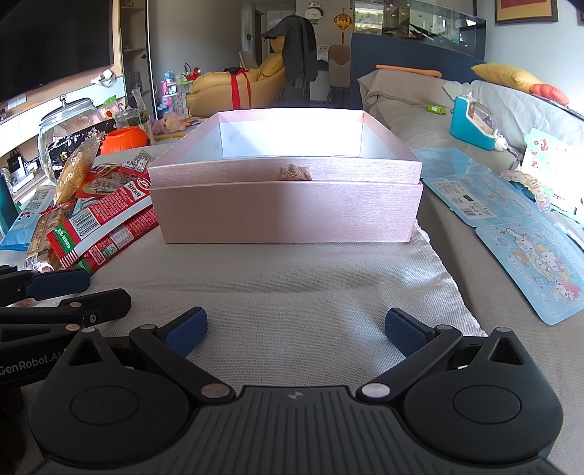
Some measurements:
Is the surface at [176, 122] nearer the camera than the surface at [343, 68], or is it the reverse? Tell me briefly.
The surface at [176, 122] is nearer.
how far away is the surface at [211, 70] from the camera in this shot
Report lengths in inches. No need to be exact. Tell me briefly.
It's roughly 132 in from the lens.
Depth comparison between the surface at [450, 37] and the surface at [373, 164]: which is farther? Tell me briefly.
The surface at [450, 37] is deeper.
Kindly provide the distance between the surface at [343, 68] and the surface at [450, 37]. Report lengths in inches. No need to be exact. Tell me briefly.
They're about 53 in apart.
